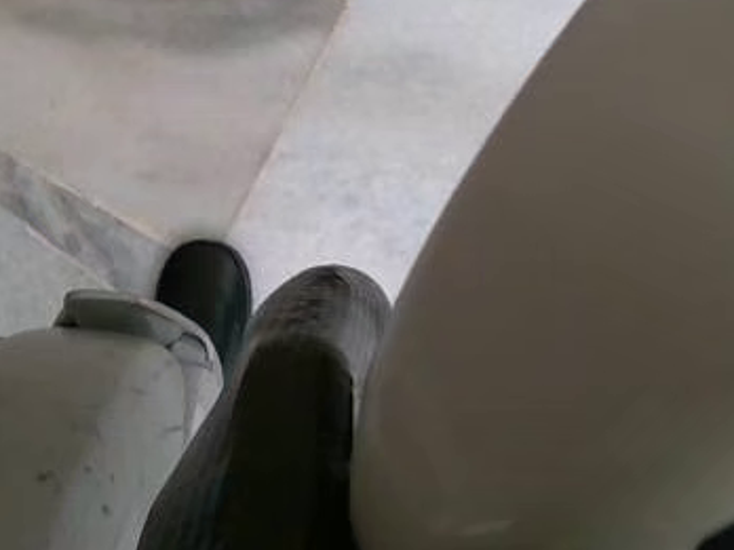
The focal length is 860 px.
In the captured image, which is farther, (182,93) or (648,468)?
(182,93)

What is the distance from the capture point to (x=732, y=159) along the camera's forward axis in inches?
2.93

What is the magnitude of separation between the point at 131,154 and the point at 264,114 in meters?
0.104

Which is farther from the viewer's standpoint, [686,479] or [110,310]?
[110,310]

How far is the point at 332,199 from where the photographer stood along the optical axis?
644 millimetres

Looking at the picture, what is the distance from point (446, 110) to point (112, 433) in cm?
49.0

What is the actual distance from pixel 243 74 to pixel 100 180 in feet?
0.439

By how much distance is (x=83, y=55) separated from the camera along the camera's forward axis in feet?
2.018

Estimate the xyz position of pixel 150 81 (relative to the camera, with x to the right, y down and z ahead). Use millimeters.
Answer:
(-163, -146, 621)

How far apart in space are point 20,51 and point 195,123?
0.463 feet

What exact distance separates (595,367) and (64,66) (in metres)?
0.614

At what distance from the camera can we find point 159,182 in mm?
630

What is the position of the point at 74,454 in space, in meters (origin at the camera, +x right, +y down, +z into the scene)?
(-0.062, 0.038, 0.180)

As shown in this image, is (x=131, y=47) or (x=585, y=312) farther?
(x=131, y=47)

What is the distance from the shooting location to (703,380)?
74 millimetres

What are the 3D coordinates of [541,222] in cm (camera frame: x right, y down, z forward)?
(1.6, -0.5, 8.2)

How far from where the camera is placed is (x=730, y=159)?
0.245ft

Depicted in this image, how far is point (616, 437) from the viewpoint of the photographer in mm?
76

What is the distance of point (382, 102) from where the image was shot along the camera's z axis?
25.10 inches

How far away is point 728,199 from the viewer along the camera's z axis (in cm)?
7.4

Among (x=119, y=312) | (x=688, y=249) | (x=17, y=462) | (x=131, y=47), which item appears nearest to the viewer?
(x=688, y=249)

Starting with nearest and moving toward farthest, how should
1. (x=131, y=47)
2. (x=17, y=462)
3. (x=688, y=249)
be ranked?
(x=688, y=249) → (x=17, y=462) → (x=131, y=47)
